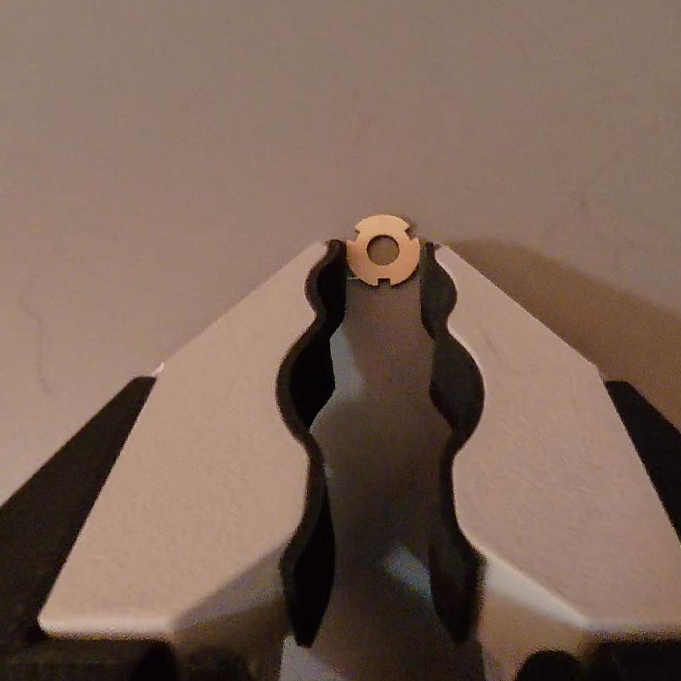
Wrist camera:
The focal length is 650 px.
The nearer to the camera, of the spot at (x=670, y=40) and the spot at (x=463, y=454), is the spot at (x=463, y=454).
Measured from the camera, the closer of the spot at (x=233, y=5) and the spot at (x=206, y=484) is the spot at (x=206, y=484).
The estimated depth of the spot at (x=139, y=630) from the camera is 6.6 cm.
